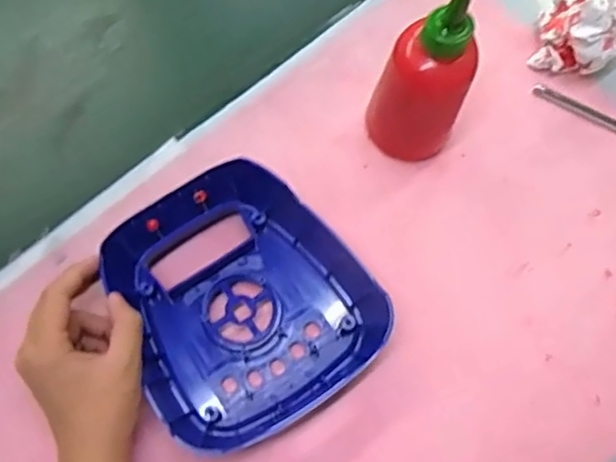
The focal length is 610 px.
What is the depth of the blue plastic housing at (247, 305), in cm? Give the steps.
Opposite edges: (170, 192), (311, 412)
True span ≈ 18.3 cm
Span in pixels = √((311 - 170)² + (412 - 192)²) = 261 px
Depth = focal length · true span / span in pixels = 610 · 18.3 / 261 = 42.8 cm
